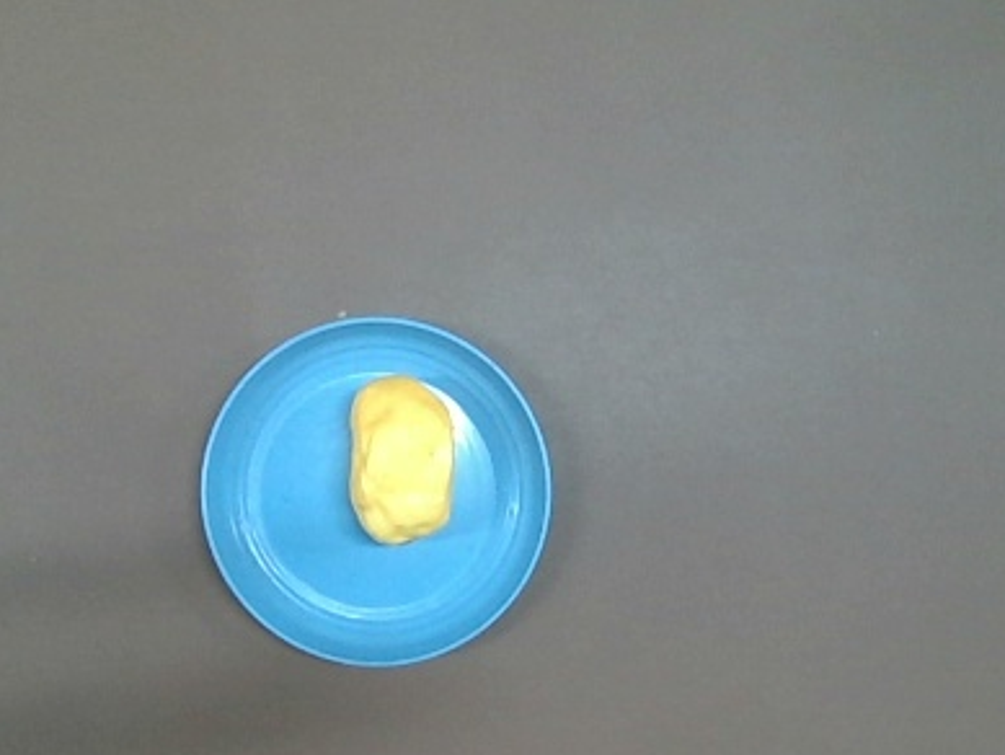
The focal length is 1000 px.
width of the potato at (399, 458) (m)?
0.056 m

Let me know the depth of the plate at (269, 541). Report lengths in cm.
57.8 cm

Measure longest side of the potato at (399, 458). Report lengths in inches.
3.7 in

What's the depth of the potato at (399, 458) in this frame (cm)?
54.3 cm

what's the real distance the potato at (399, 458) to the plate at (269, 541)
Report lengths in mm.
96 mm

